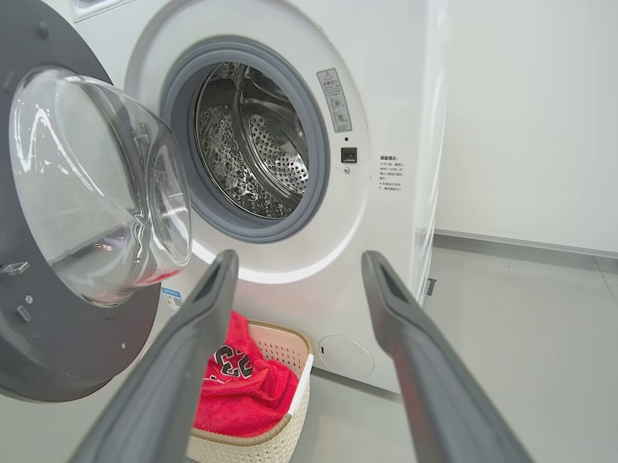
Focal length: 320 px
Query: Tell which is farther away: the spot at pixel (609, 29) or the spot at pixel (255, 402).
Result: spot at pixel (609, 29)
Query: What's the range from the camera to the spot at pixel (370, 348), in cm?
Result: 56.7
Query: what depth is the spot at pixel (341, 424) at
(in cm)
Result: 57.0
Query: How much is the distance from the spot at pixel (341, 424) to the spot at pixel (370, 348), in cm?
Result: 15.9
